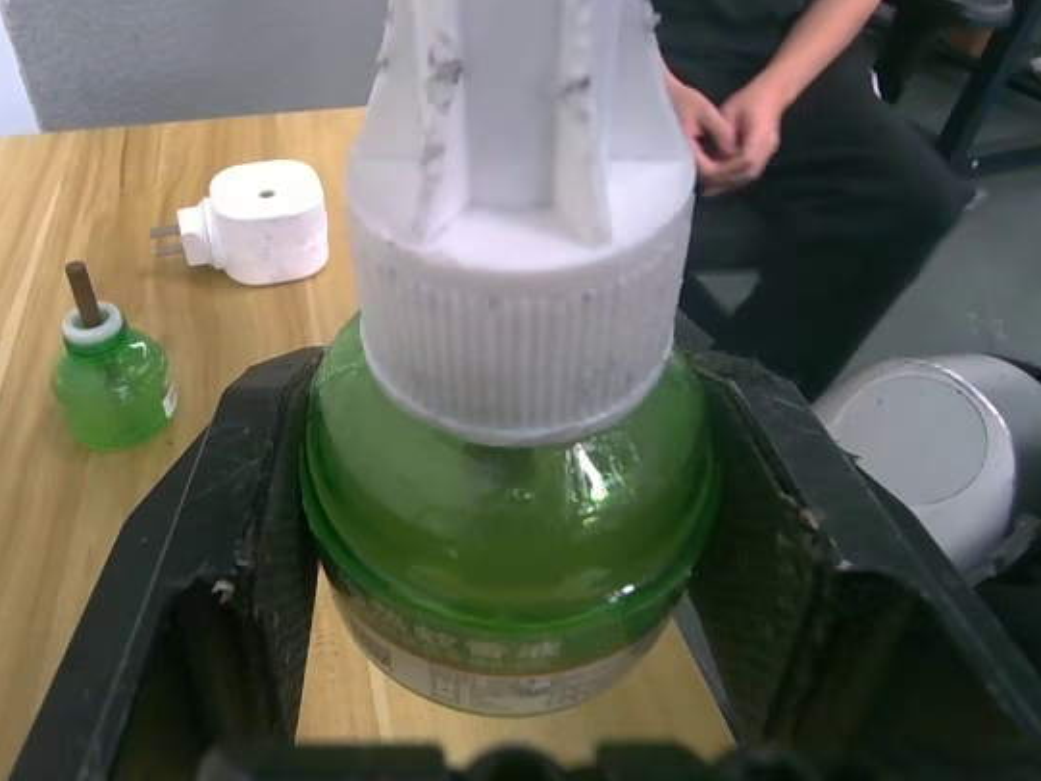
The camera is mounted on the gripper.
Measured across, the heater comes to 59 mm.
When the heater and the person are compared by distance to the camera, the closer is the heater.
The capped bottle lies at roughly 63 mm from the camera.
